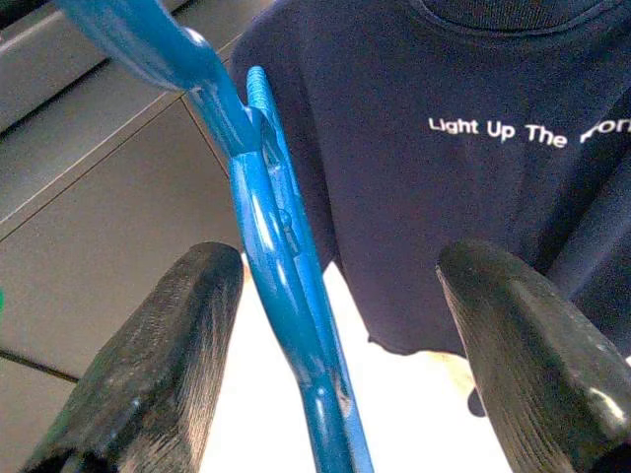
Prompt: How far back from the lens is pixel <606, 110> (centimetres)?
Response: 21.8 cm

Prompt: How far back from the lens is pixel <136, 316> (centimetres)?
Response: 6.8 cm

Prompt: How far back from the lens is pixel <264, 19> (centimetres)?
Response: 24.8 cm

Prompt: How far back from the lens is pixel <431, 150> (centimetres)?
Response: 28.5 cm

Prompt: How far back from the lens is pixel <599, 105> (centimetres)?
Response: 21.7 cm

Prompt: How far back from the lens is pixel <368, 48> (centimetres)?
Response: 22.9 cm

